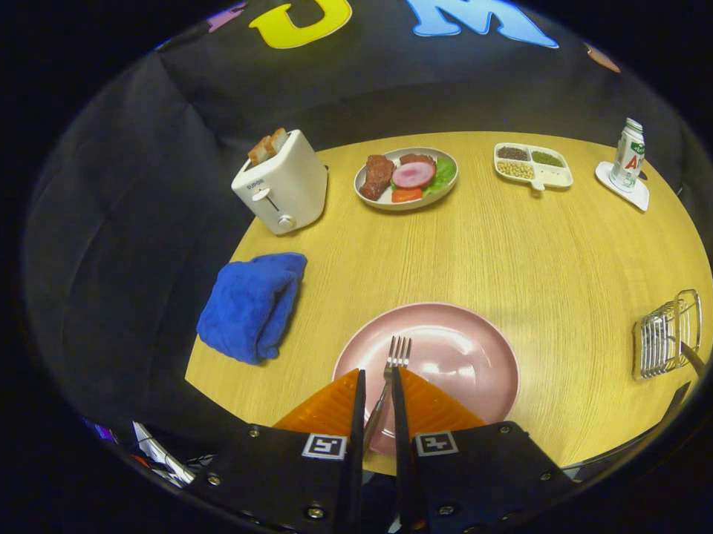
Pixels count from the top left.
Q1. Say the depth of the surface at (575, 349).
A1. About 168 mm.

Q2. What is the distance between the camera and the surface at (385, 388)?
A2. About 227 mm.

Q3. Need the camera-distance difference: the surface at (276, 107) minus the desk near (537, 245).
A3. About 223 mm.

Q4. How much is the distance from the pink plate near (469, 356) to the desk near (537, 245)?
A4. About 206 mm.

